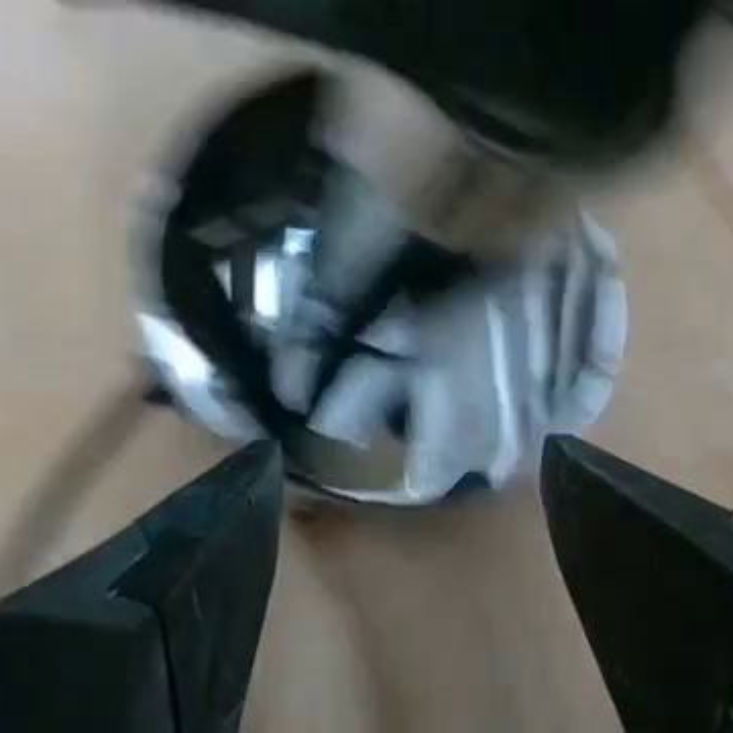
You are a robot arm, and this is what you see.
Input: Looking at the image, how far left or right of the fingertips is the silver socket located at <385, 349>? Tell me briefly.
Output: Just about 0.004 meters to the left.
Input: Quick check: fingertips to the silver socket located at <385, 349>, along the approach axis, how far? Tell me briefly.
Output: 0.020 meters in the pointing direction.
